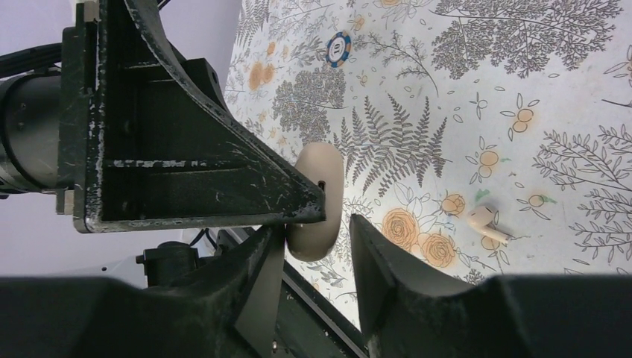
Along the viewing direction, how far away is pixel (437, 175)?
approximately 267 mm
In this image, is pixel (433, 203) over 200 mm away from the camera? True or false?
true
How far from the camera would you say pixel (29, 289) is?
approximately 33 mm
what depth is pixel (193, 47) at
approximately 643 mm
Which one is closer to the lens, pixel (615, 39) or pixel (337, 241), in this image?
pixel (615, 39)
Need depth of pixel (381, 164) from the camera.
approximately 313 mm
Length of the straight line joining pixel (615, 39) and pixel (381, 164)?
approximately 182 mm
